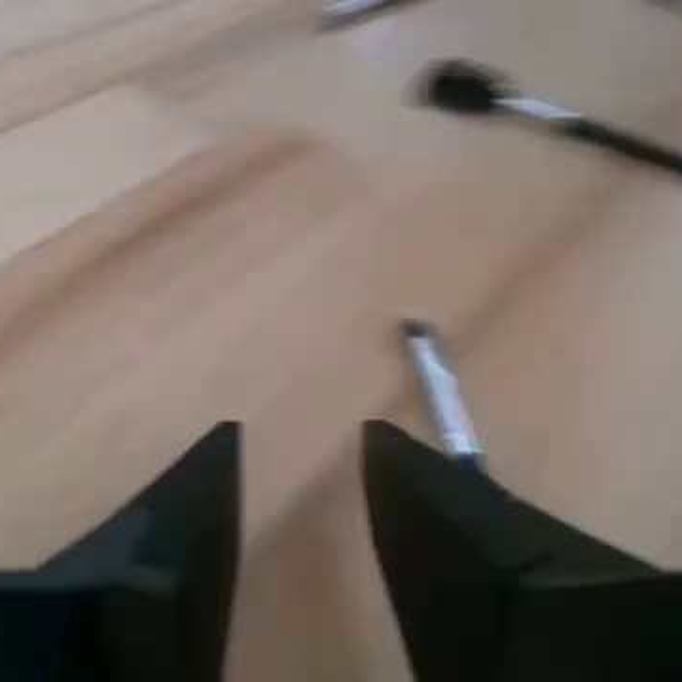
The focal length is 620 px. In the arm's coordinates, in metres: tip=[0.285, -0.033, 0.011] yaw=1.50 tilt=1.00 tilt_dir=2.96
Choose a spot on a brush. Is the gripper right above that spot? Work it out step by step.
Brush: pixel (440, 387)
Where the gripper would land: (279, 509)
Error right in the picture ≈ 0.041 m
Error up in the picture ≈ 0.033 m
Picture right, in the arm's axes = (cos(yaw), sin(yaw)) = (cos(1.50), sin(1.50)) = (0.071, 0.997)
Picture up, in the arm's axes = (-sin(yaw), cos(yaw)) = (-0.997, 0.071)
Move = error right × picture right + error up × picture up = 0.041 × (0.071, 0.997) + 0.033 × (-0.997, 0.071) = (-0.030, 0.043) m
New position = tip + move = (0.285, -0.033) + (-0.030, 0.043) = (0.255, 0.010) m
Distance to move = √((-0.030)² + 0.043²) = 0.052 m
Lined up (within 0.02 m)? 0.052 ≥ 0.02, so no
